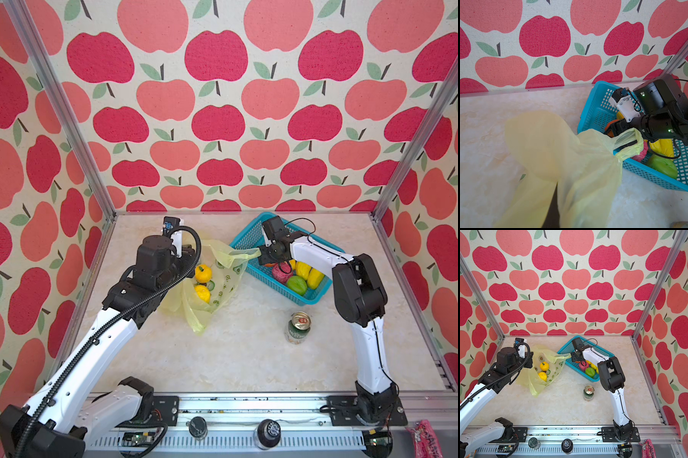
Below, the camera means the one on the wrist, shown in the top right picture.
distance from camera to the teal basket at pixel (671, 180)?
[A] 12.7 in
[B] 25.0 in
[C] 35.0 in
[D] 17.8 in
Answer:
[A]
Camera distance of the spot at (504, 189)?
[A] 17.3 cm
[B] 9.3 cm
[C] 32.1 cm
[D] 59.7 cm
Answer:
[C]
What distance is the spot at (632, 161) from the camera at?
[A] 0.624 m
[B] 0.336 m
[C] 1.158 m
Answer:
[B]
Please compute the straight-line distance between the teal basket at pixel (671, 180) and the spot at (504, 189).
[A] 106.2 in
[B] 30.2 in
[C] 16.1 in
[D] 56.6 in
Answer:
[C]
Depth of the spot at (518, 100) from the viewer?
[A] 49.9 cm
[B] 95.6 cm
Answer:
[A]
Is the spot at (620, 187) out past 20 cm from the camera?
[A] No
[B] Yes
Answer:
[B]
